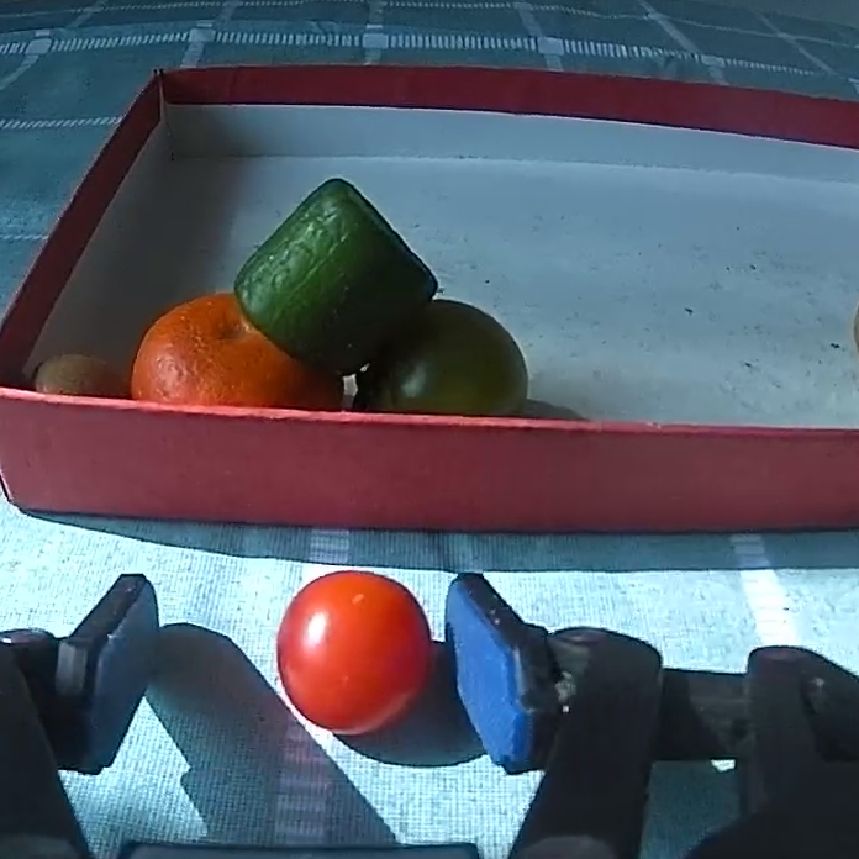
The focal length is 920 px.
Which is nearer to us in this shot, the small red tomato near (x=356, y=649) or the box?
the small red tomato
Ignore everything else; how wide is the small red tomato near (x=356, y=649)?
25 millimetres
I need the actual distance from the box near (x=678, y=248) to the small red tomato near (x=356, y=649), not the on-screen one.
196 millimetres
